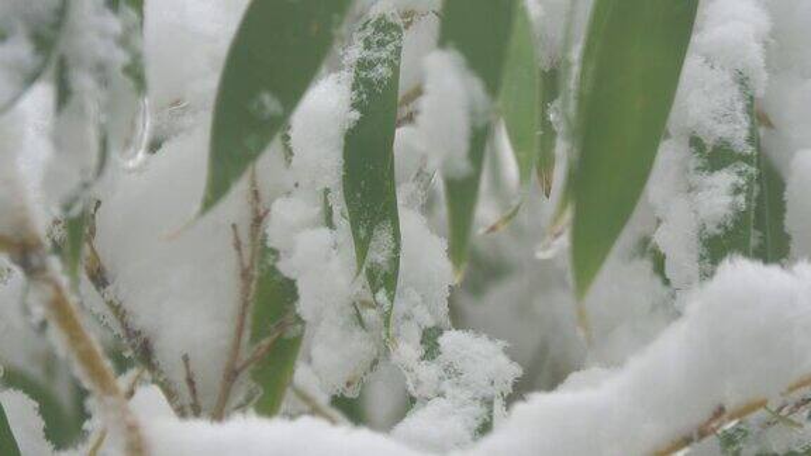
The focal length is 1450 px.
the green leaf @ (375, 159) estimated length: 9.5 cm
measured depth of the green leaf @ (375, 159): 43.5 cm
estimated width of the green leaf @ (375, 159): 1.4 cm
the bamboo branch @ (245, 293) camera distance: 46.0 cm
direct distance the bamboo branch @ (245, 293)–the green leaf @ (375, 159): 6.4 cm
